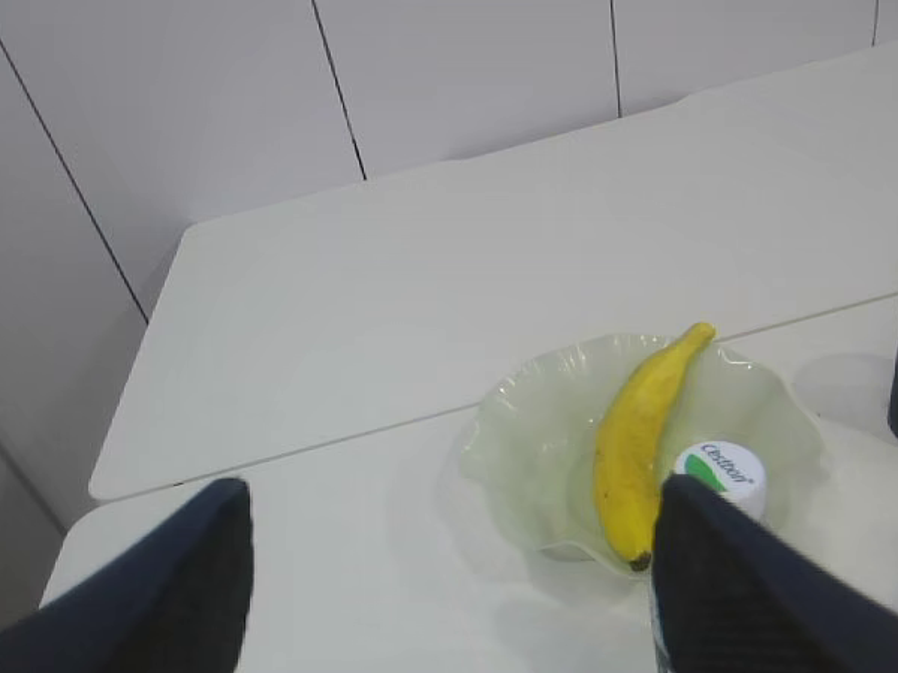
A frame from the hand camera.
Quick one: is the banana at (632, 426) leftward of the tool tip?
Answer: no
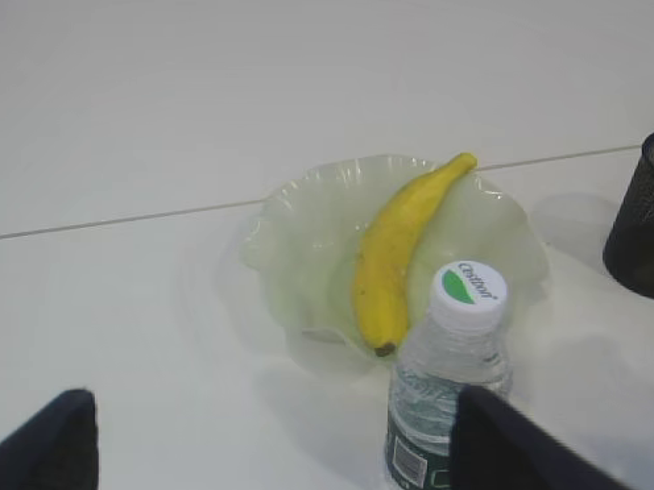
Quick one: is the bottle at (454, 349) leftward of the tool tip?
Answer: no
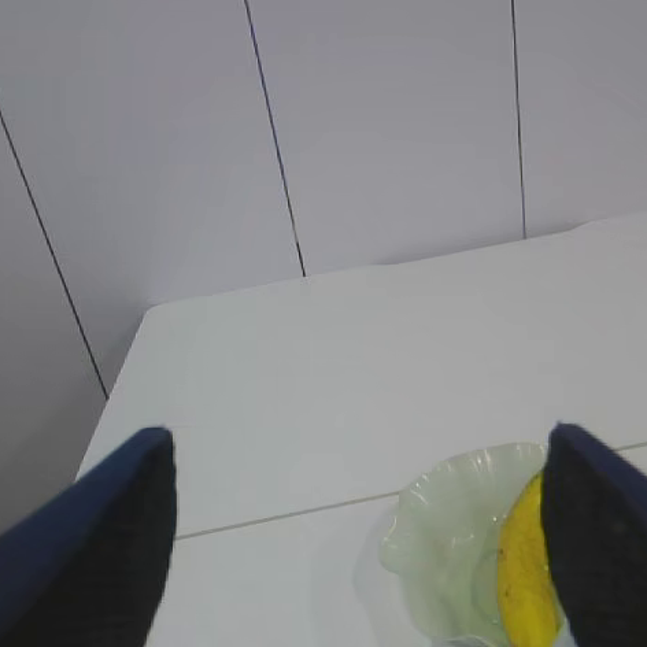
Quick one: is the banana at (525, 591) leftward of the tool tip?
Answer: no
